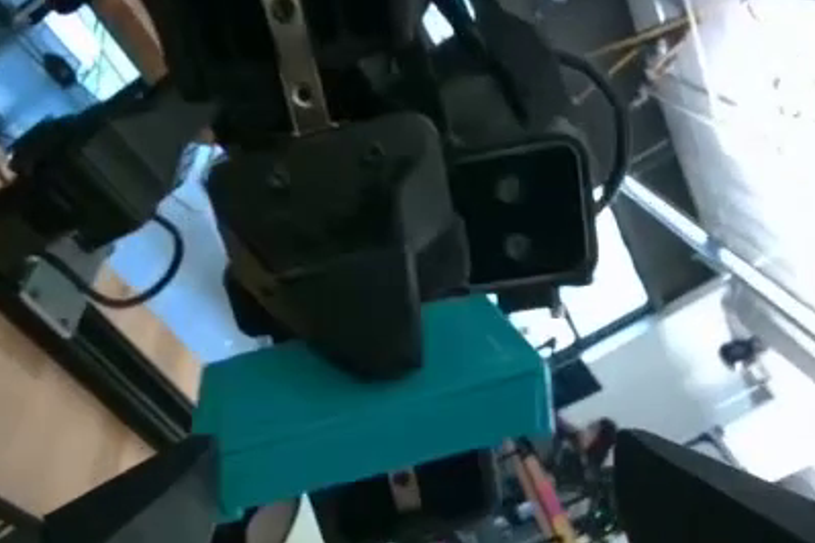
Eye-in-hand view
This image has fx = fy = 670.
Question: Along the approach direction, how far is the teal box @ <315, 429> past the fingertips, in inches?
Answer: 0.3 in

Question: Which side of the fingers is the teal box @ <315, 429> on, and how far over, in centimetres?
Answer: left: 2.0 cm

